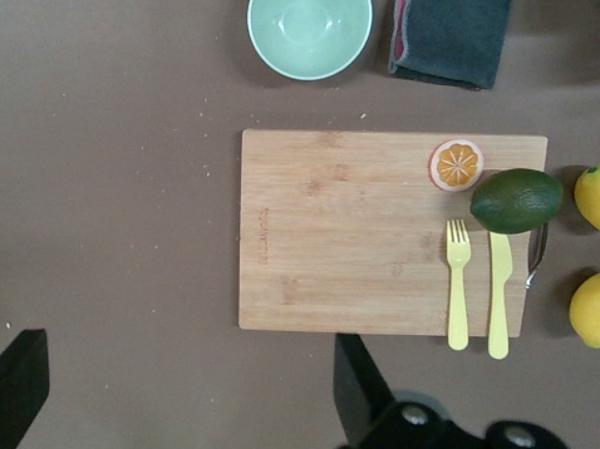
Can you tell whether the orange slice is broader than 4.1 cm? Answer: Yes
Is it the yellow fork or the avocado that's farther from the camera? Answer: The yellow fork lies farther out.
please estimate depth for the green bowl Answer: Around 50.5 cm.
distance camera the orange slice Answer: Looks like 52.2 cm.
